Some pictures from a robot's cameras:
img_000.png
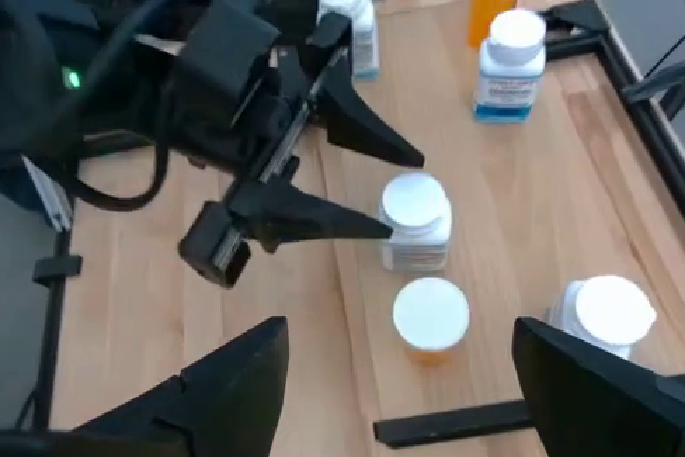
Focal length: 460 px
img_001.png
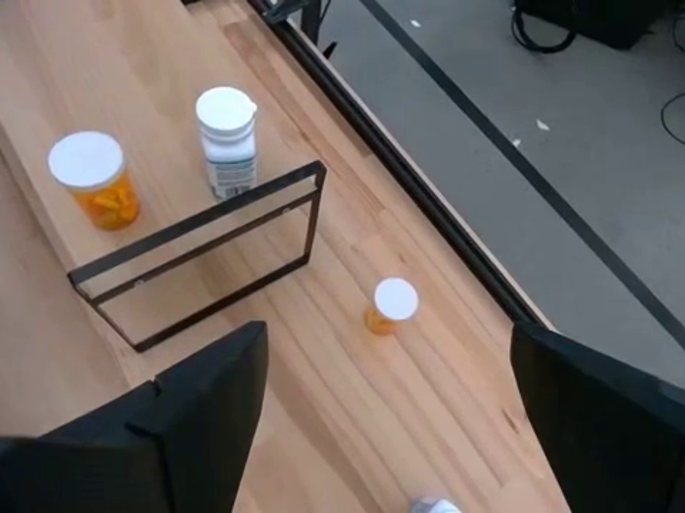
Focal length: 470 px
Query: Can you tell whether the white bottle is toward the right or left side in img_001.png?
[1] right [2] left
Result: [2]
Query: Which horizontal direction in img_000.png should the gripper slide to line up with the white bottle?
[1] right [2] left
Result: [1]
